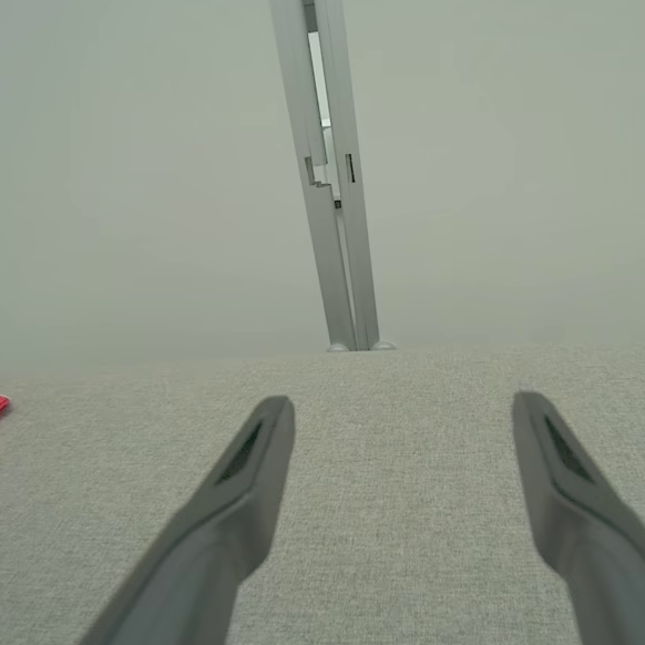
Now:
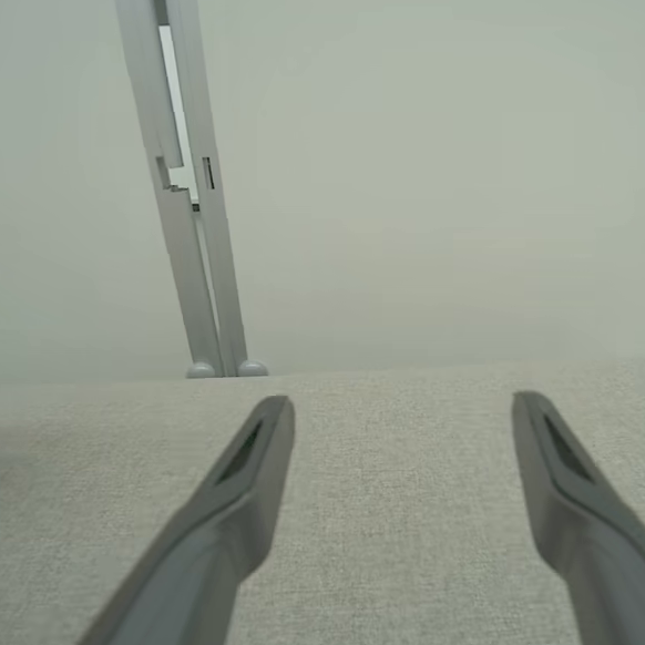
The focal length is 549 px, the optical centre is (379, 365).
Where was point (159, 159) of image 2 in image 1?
[306, 158]
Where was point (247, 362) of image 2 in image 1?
[379, 340]
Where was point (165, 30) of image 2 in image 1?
[314, 37]
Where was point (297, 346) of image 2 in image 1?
[426, 326]
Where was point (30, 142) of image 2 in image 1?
[196, 148]
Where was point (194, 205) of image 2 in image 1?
[336, 201]
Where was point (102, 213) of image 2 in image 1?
[256, 208]
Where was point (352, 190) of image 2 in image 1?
[483, 174]
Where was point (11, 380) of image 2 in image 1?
[175, 359]
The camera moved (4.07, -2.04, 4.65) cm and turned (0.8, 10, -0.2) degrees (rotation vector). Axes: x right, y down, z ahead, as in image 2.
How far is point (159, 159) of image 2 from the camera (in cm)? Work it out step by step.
Match in image 1: (306, 158)
Lens distortion: small
Corrected for the turn = (306, 158) rotated by (-0.8, -10, 0.2) degrees = (207, 158)
Disparity in x = 207 − 159 = 48 px
Pixels from centre = 207 − 379 = -172 px
Depth = (focal length × move right − pixels from centre × move ahead) / disparity = (549 × 4.07 − (-172) × 4.65) / 48 = (2234.43 − (-799.8)) / 48 = 3034.23 / 48 = 63.2 cm
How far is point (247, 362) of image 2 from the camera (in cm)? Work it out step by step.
Match in image 1: (379, 340)
Lens distortion: small
Corrected for the turn = (379, 340) rotated by (-0.8, -10, 0.2) degrees = (282, 347)
Disparity in x = 282 − 247 = 35 px
Pixels from centre = 282 − 379 = -97 px
Depth = (focal length × move right − pixels from centre × move ahead) / disparity = (549 × 4.07 − (-97) × 4.65) / 35 = (2234.43 − (-451.05)) / 35 = 2685.48 / 35 = 76.7 cm
